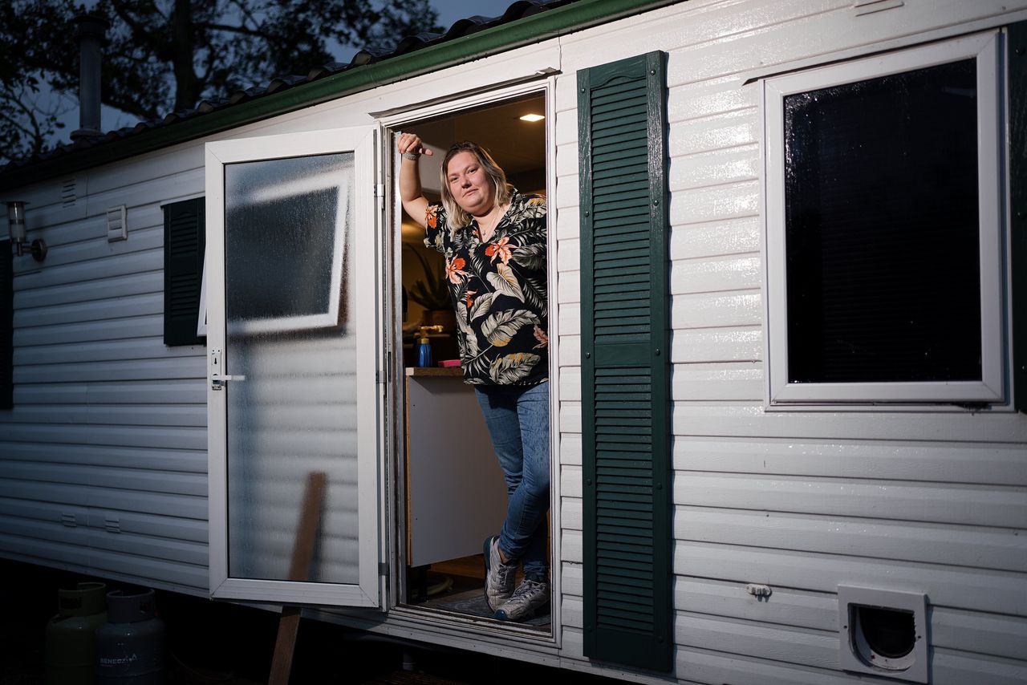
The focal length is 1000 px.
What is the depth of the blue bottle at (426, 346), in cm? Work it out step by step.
Endpoints: (431, 325), (425, 367)
Physical size ≈ 20.2 cm
Size in the image = √((431 - 425)² + (367 - 325)²) = 42 px
Depth = focal length × physical size / size in the image = 1000 × 20.2 / 42 = 481.0 cm
